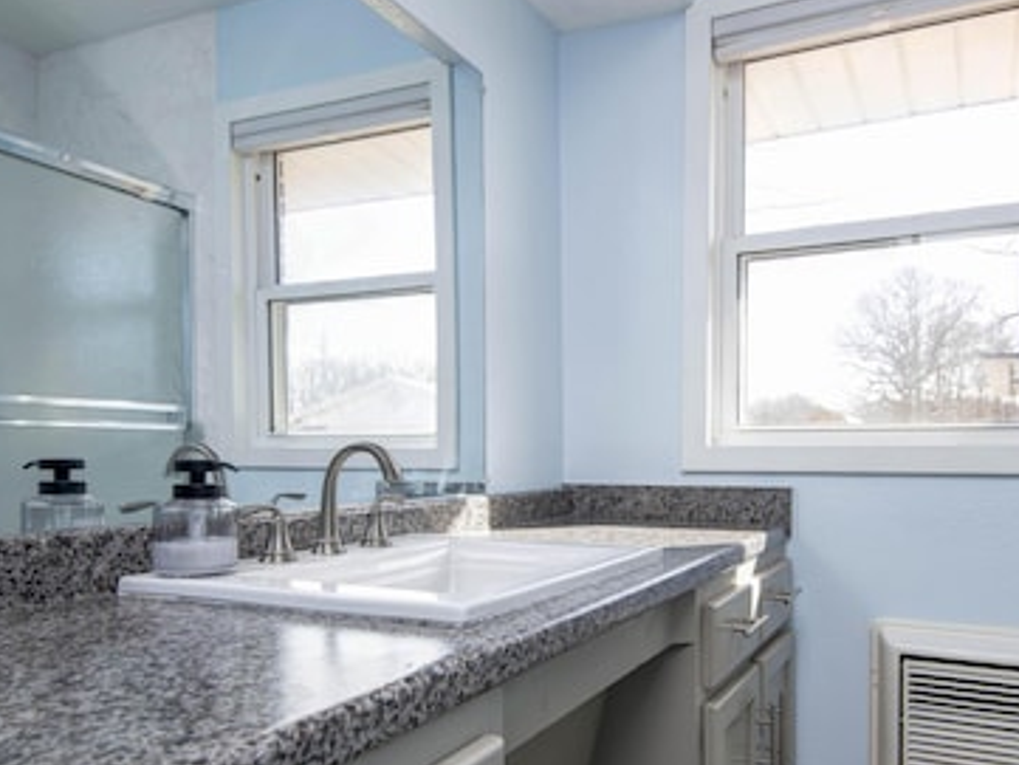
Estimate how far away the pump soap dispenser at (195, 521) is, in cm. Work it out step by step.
Opposite edges: (194, 449), (194, 577)
Real size ≈ 17.1 cm
Size in the image = 577 − 449 = 128 px
Focal length ≈ 830 px
Distance = focal length × real size / size in the image = 830 × 17.1 / 128 = 110.9 cm
